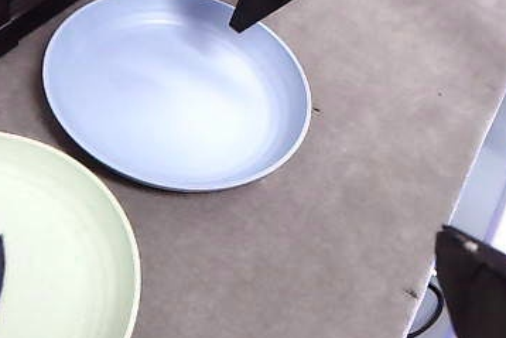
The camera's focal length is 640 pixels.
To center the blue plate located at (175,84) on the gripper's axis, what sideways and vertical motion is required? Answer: Left by 1 inch, then down by 3 inches.
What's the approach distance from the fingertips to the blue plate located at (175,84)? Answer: 14 inches.
